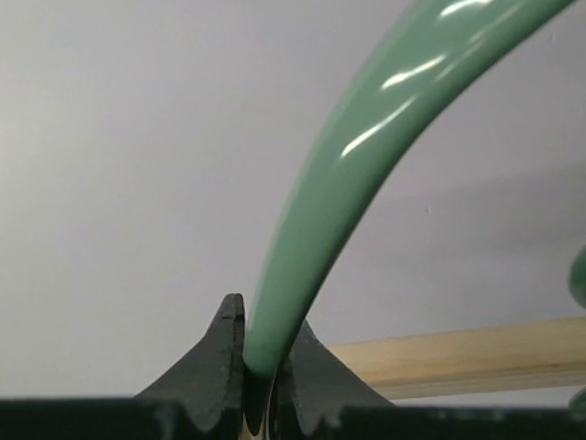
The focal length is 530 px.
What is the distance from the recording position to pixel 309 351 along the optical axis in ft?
0.328

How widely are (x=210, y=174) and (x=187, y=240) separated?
5.8 centimetres

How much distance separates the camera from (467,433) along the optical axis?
0.033 meters

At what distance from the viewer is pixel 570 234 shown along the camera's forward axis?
310mm

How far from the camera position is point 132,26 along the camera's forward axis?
0.309 m

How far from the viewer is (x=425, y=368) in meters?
0.202

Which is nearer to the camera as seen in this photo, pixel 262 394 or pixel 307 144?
pixel 262 394

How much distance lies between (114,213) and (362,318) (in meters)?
0.193

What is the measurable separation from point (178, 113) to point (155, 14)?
58 mm

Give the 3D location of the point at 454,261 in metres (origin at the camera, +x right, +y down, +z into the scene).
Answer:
(0.101, 0.027, 0.334)

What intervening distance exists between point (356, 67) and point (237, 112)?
0.249 ft

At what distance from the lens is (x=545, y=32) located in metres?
0.266

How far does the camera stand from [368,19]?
0.281m

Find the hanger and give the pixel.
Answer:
(372,136)

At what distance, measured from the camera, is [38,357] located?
1.577 feet

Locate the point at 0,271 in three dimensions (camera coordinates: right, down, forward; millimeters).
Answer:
(-249, 43, 432)

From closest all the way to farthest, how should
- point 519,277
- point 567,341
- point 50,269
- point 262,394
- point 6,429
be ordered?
point 6,429
point 262,394
point 567,341
point 519,277
point 50,269

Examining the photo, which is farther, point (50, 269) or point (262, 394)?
point (50, 269)
